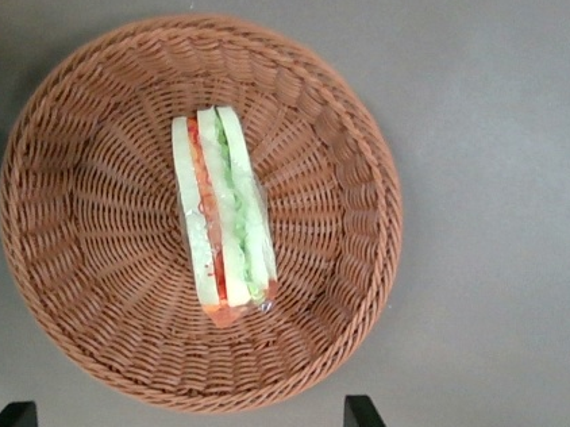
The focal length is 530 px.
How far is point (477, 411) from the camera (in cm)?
44.8
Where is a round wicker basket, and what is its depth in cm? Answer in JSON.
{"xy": [87, 222], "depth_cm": 41.9}
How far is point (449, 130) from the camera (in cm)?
39.3
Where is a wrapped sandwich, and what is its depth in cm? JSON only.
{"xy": [222, 214], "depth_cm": 32.4}
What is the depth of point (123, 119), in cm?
39.7
